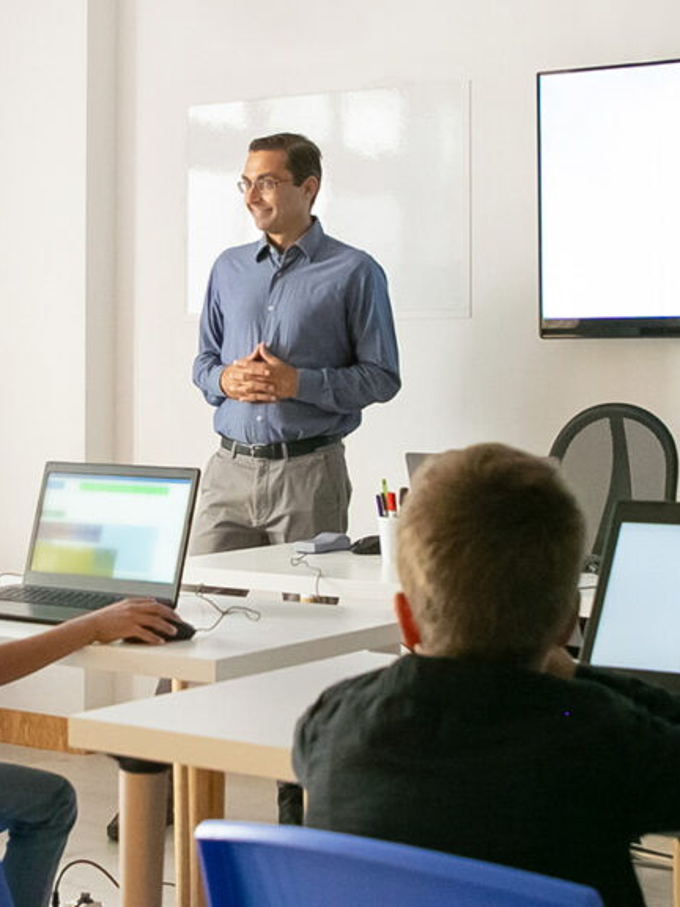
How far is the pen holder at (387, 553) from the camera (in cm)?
351.7
